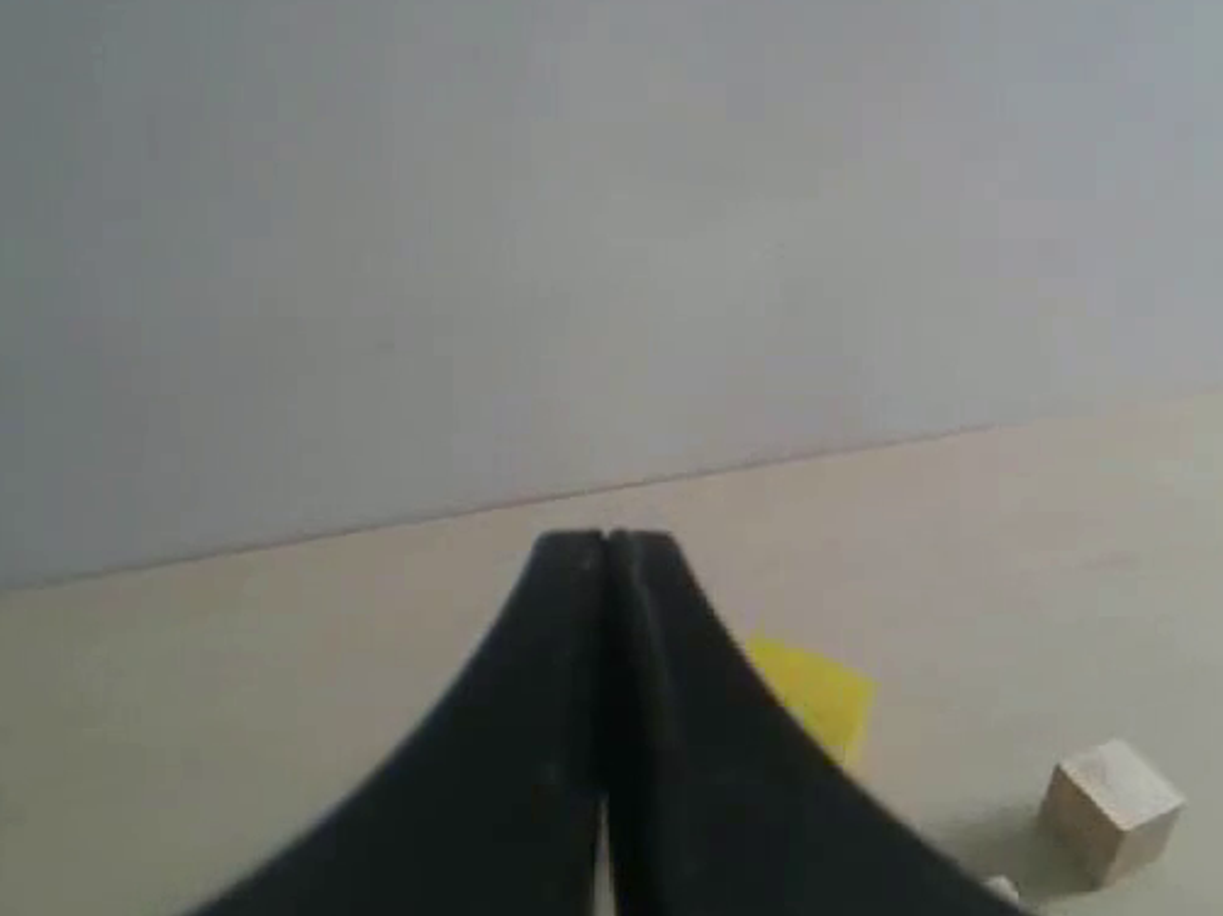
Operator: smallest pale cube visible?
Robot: yes
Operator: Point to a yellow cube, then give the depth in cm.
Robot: <817, 697>, 53.9 cm
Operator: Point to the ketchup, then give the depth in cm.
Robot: I can't find the ketchup in this picture.
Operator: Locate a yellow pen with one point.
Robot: I don't see a yellow pen.
